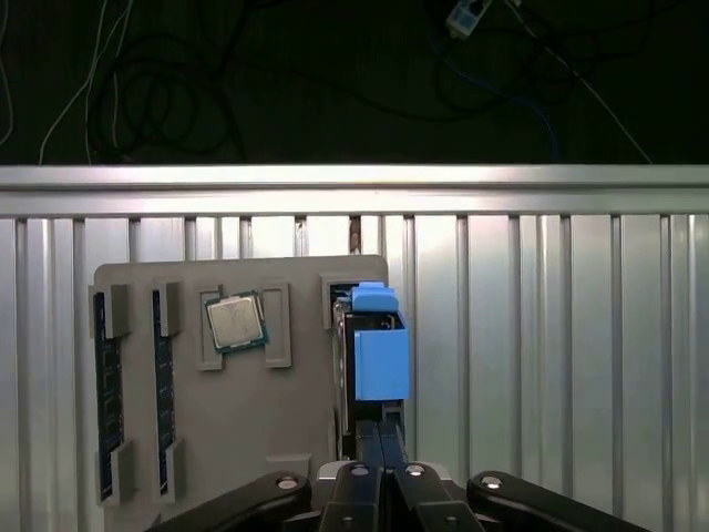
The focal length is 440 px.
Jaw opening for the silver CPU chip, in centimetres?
3.6 centimetres.
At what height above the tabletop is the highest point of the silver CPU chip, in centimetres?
2.2 centimetres.
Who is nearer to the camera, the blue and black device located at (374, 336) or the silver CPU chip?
The blue and black device.
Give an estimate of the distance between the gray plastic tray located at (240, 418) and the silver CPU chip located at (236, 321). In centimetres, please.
7.1 centimetres.
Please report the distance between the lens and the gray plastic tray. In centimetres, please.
30.9 centimetres.
